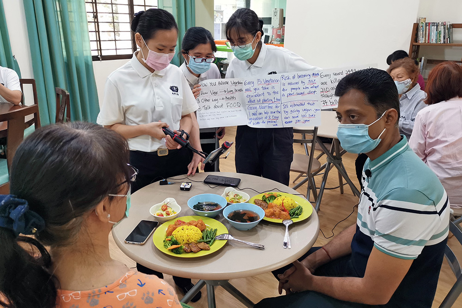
Q: depth of point (147,136) relative to point (361,245), how much more
Round it.
A: Roughly 0.3 m farther from the camera.
Q: depth of the metal fork at (244,242) relative to point (45,202), how much more
Round it.
A: Roughly 0.4 m farther from the camera.
Q: depth of point (134,66) relative to the light blue surgical mask at (357,137), how much more
Round it.
A: Roughly 0.4 m farther from the camera.
Q: Roughly how far is the metal fork at (244,242) from point (45,202) in the actual scene? Round it.
A: My estimate is 0.6 m.
